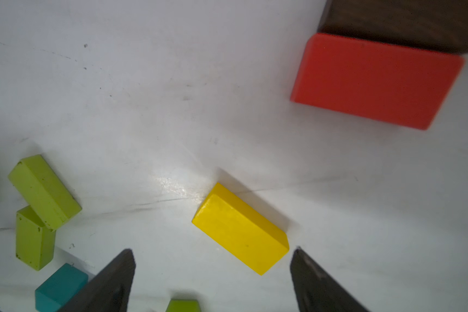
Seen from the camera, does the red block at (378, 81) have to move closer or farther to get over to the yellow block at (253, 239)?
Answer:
Farther
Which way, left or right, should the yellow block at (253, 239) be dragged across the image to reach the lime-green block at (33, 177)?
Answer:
Left
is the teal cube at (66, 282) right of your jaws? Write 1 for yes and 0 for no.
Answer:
0
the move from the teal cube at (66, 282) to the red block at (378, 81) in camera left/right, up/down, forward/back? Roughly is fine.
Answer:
0.22 m right; 0.15 m up; 0.10 m back
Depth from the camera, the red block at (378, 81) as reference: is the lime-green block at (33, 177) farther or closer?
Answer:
Farther
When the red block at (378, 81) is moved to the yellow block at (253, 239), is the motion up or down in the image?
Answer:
Down
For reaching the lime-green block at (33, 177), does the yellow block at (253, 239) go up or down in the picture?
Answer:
Up
